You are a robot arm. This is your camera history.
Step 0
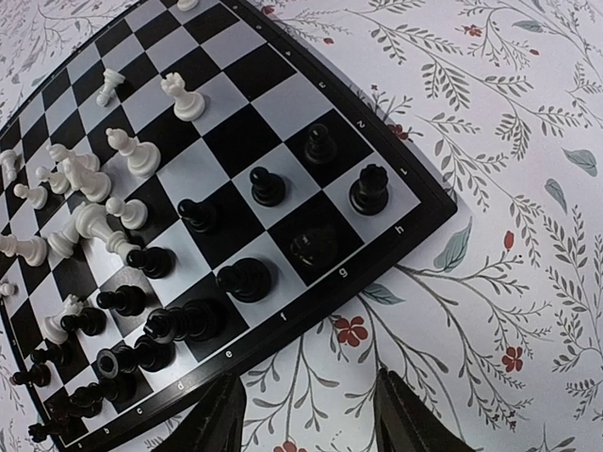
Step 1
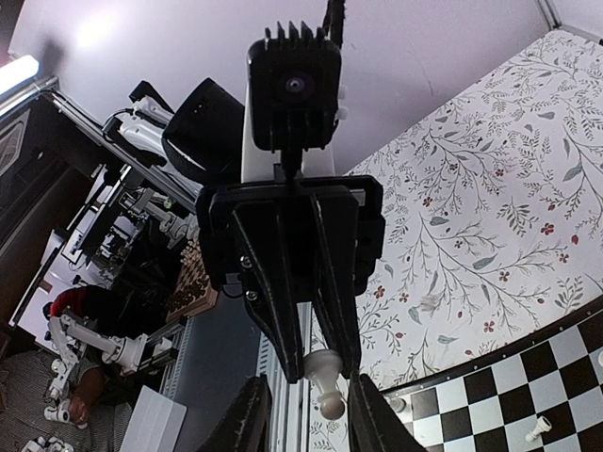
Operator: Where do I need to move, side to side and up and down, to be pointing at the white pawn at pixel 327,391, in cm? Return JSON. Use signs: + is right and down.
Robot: {"right_cm": 0.7, "down_cm": 0.3}
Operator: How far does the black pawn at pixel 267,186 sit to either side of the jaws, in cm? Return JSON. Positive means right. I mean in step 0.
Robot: {"right_cm": -1.6}
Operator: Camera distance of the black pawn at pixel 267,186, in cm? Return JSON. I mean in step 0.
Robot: {"value_cm": 13.6}
